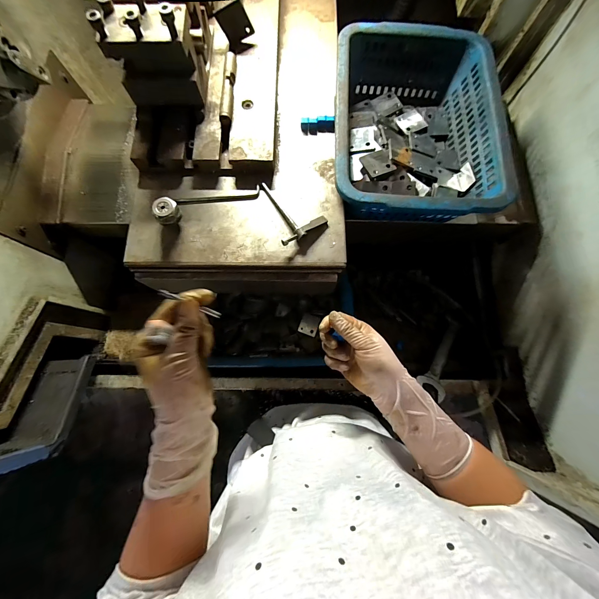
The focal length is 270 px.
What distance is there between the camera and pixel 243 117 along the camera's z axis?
1.291 feet

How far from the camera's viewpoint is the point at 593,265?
16.61 inches

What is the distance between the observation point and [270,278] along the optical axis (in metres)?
0.38

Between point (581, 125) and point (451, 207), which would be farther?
point (581, 125)

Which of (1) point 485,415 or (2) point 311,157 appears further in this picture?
(1) point 485,415

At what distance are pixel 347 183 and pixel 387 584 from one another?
39.2 cm

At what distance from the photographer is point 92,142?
1.862ft

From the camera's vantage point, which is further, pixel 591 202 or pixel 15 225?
pixel 15 225

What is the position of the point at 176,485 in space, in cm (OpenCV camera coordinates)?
(-10.9, 16.4, 24.2)

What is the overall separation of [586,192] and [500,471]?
451 mm

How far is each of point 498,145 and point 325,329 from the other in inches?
14.87

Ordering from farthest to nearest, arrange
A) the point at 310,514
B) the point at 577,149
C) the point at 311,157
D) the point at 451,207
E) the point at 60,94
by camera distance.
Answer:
the point at 60,94 > the point at 577,149 > the point at 311,157 > the point at 451,207 > the point at 310,514

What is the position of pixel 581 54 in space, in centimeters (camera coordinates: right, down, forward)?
(47.4, -41.2, 45.4)

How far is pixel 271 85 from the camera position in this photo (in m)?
0.40

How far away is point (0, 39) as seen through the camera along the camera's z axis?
0.35 metres

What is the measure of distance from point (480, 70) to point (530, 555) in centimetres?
61.8

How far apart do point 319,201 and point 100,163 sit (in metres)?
0.50

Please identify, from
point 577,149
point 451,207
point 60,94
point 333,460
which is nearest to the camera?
point 333,460

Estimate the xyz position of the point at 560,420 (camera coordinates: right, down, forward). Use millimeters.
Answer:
(462, 214, 481)

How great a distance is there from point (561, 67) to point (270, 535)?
0.83 m

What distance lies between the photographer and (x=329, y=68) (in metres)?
0.45

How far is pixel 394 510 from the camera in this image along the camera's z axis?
8.13 inches

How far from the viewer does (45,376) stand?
53.2 cm
